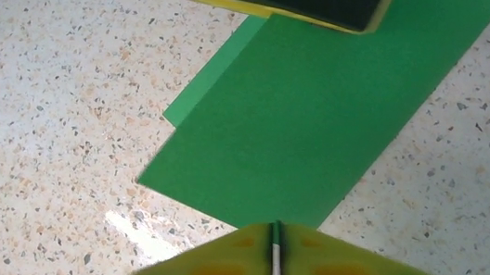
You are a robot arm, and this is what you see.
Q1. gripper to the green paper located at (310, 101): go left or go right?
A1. From what I can see, right.

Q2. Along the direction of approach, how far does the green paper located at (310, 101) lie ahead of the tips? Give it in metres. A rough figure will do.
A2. I'd say 0.04 m.

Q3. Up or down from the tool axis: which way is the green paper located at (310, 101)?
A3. Move the gripper up.

